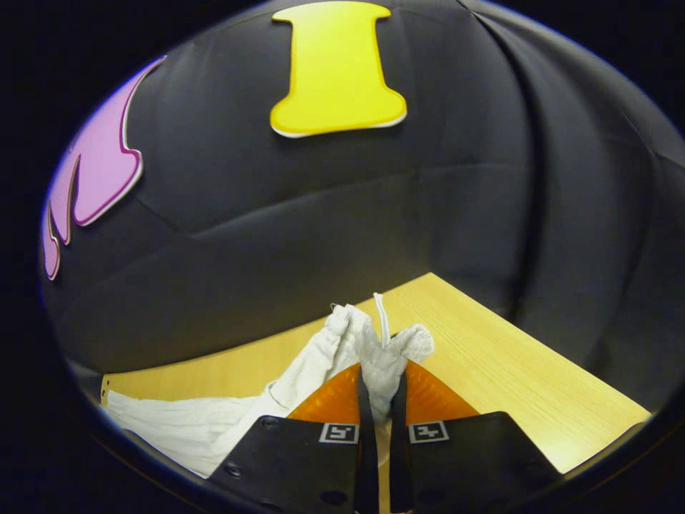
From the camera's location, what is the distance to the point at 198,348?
343mm

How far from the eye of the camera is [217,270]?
0.899 feet

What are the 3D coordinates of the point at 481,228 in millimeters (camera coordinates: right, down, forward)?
(292, -71, 414)

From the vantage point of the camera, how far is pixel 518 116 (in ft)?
0.906

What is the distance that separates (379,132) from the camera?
250 millimetres

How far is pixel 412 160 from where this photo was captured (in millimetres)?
285

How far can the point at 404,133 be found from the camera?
0.259m

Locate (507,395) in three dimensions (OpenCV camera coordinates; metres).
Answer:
(0.210, 0.212, 0.189)

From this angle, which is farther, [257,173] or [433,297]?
[433,297]

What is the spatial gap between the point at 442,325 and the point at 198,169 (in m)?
0.448

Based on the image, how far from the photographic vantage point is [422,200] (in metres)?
0.328

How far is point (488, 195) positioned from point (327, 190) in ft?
1.062

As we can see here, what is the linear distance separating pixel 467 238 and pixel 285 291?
1.202ft

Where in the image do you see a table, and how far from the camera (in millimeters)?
[527,400], 166 millimeters

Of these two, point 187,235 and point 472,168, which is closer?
point 187,235

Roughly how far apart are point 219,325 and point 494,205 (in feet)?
1.927

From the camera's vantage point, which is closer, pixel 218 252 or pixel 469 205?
pixel 218 252

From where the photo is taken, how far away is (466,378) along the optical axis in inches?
9.62
